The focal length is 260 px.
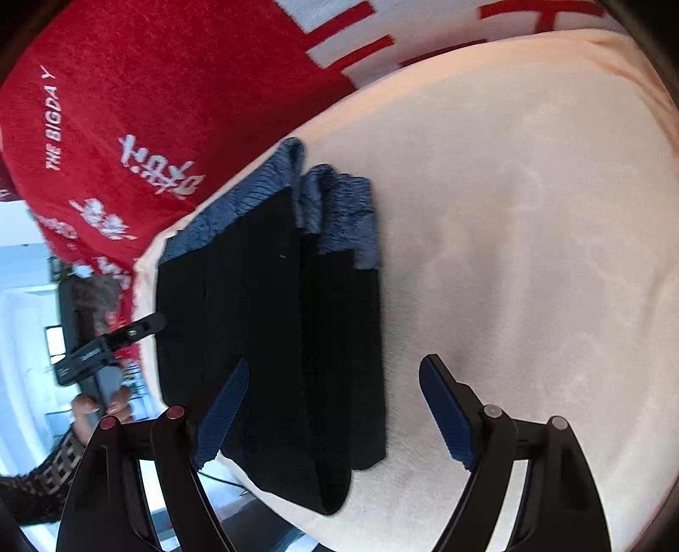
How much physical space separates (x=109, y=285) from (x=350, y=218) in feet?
5.355

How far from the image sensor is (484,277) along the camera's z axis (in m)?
0.115

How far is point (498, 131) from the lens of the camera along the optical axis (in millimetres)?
105

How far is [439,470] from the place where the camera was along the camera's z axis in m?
0.119

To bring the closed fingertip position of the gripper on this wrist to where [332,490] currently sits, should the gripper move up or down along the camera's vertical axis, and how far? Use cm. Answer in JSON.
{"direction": "down", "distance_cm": 5.9}

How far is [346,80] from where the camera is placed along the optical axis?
0.509 feet

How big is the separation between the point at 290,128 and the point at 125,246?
0.669m

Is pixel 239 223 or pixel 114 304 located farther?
pixel 114 304

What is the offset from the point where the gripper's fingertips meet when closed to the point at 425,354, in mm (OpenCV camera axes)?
(49, -1, 5)

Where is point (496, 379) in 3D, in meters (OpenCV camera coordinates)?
(0.081, 0.045, 0.107)

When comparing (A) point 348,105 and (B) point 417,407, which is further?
(A) point 348,105

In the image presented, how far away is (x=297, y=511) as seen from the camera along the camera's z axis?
20.3cm

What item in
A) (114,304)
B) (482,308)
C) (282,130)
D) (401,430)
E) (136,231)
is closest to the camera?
(482,308)

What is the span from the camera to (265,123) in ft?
0.639

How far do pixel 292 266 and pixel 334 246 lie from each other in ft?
0.075

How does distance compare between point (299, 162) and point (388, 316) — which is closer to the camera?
point (299, 162)

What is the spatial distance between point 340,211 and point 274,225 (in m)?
0.033

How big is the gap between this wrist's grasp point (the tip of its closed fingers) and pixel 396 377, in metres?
0.042

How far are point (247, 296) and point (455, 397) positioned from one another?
4.23 inches

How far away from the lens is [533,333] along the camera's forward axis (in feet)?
0.318

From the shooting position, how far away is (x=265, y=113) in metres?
0.181

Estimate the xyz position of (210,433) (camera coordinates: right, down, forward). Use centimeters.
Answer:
(-4.1, 4.8, 7.1)

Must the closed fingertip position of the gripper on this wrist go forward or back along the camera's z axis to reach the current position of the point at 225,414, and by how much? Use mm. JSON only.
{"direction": "back", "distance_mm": 42}

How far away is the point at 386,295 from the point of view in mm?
152

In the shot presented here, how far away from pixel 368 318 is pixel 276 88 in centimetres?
18.1

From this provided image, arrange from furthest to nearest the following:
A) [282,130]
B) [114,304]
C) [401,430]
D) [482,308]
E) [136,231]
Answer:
1. [114,304]
2. [136,231]
3. [282,130]
4. [401,430]
5. [482,308]

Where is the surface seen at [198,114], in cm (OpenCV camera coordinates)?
(-11.8, -15.3, 16.8)
